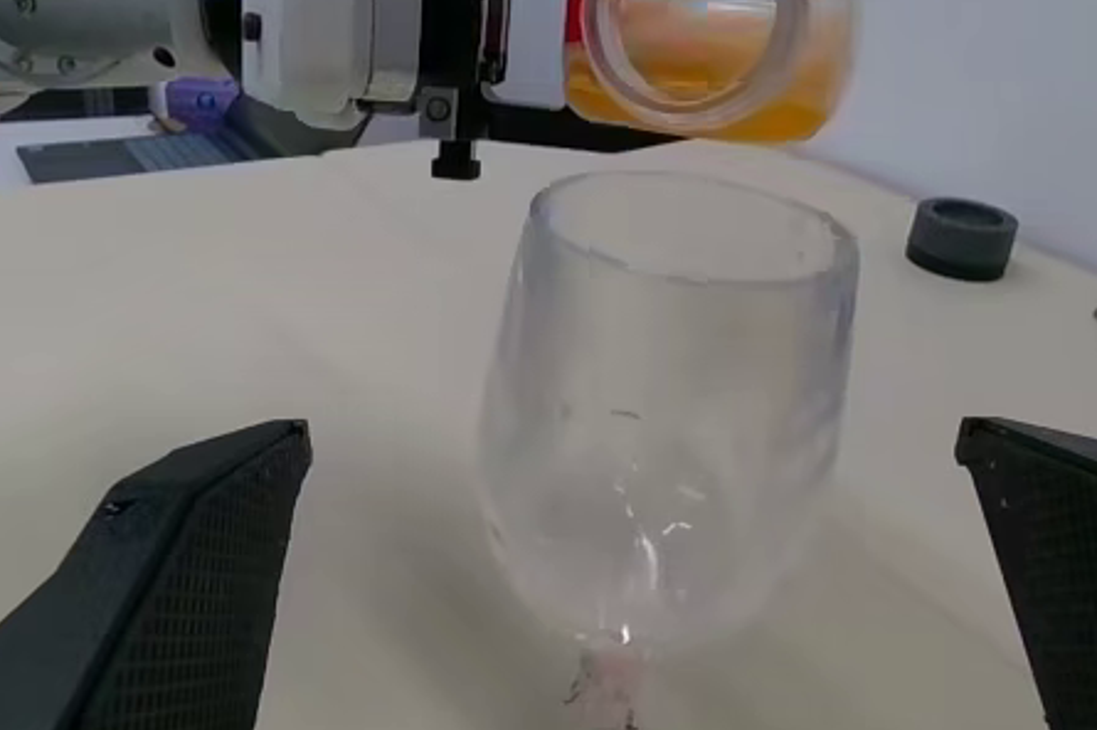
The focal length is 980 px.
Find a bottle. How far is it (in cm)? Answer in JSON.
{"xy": [711, 11], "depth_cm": 19.7}
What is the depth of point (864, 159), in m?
0.783
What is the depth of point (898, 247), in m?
0.658
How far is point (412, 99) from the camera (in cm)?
23.5
